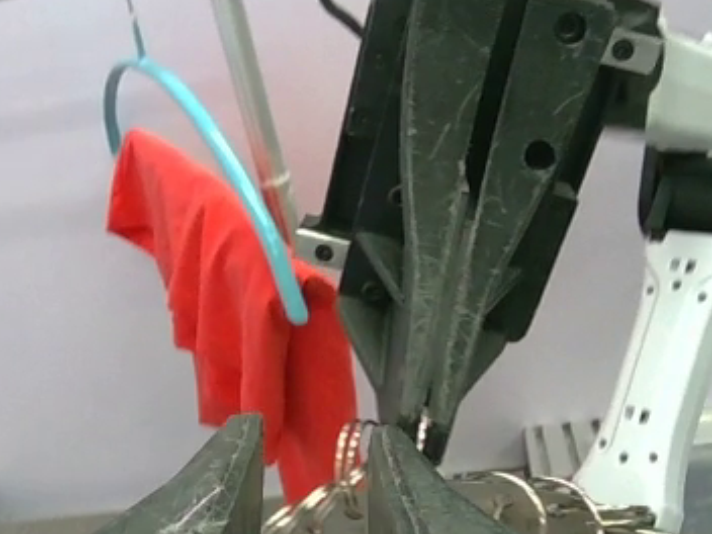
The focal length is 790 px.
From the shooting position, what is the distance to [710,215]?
1.717 ft

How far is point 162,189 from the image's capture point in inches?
23.39

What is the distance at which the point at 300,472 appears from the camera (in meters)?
0.544

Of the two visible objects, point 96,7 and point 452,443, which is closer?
point 96,7

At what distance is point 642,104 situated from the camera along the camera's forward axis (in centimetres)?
34.4

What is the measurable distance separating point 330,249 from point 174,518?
16.7 cm

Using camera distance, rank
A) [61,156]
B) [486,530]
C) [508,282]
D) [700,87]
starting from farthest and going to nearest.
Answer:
[61,156], [700,87], [508,282], [486,530]

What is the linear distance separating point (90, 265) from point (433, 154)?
68.4 cm

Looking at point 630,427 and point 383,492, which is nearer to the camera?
point 383,492

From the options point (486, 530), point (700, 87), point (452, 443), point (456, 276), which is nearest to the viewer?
point (486, 530)

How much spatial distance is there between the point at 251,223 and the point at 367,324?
0.726ft

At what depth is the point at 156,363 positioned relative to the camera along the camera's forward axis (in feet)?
2.804

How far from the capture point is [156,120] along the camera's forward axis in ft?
2.438

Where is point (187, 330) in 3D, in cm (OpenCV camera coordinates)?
(-12.0, 4.6, 55.9)

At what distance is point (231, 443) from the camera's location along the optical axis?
0.410 feet

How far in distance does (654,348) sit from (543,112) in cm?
36.1

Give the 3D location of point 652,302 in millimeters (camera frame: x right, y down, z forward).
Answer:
(197, 24, 534)

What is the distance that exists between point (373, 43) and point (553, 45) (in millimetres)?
47

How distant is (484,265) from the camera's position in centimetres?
19.2

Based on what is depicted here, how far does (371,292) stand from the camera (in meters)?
0.239

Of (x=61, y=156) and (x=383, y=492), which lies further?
(x=61, y=156)

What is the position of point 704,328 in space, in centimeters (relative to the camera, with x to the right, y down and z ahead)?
(22.1, 4.0, 50.8)

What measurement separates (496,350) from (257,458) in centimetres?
12.4
